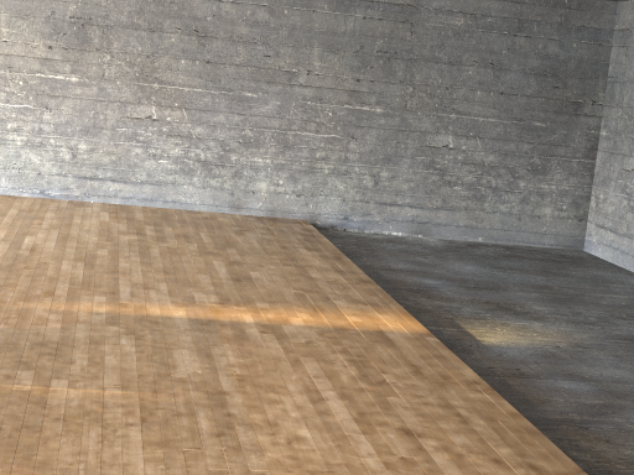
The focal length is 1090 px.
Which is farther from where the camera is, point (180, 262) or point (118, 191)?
point (118, 191)

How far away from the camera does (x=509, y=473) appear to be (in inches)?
174

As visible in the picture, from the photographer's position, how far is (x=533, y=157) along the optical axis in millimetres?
11277

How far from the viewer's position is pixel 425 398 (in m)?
5.29

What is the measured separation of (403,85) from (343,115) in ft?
2.20

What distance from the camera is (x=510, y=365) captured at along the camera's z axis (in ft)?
21.1

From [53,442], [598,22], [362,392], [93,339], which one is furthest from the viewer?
[598,22]

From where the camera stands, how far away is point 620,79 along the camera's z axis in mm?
10983

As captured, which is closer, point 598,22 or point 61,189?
point 61,189

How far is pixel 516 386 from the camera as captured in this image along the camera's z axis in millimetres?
6002

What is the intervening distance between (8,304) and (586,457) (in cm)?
325

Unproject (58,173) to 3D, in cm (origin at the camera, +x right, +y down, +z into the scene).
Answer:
(-248, -61, 1043)

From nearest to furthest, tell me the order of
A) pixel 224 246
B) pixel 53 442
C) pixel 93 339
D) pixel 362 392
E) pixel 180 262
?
1. pixel 53 442
2. pixel 362 392
3. pixel 93 339
4. pixel 180 262
5. pixel 224 246

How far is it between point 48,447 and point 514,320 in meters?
4.29

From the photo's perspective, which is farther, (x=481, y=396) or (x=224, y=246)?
(x=224, y=246)

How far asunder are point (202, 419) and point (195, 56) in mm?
6412

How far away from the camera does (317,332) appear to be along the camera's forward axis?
20.9 feet

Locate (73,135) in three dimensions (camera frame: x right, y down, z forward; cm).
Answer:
(-234, -98, 1040)

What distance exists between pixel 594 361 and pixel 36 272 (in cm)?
358

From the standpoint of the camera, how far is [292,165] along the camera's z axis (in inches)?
426

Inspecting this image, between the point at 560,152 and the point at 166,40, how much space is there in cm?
419

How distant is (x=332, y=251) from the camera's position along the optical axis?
30.3 ft

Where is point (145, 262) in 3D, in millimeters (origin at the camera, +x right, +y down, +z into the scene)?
(-1234, 181, 7842)
